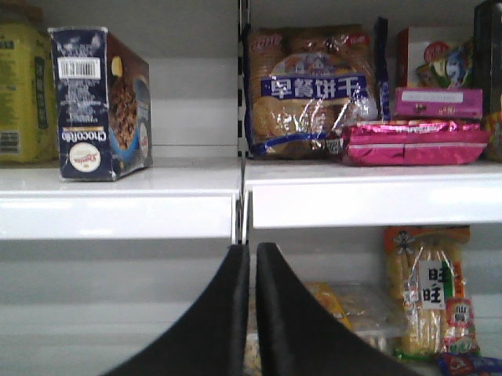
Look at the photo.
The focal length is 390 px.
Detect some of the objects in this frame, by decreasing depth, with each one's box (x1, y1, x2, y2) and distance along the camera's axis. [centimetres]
- clear plastic food package: [384, 226, 479, 360], 58.1 cm
- red box: [396, 27, 473, 87], 54.6 cm
- clear plastic food package: [306, 282, 406, 355], 54.5 cm
- dark blue snack package: [373, 17, 391, 121], 54.4 cm
- clear plastic food package: [244, 25, 378, 159], 50.9 cm
- yellow plastic container: [0, 0, 56, 162], 48.4 cm
- pink box: [395, 88, 482, 119], 42.1 cm
- pink snack package: [342, 120, 489, 166], 34.8 cm

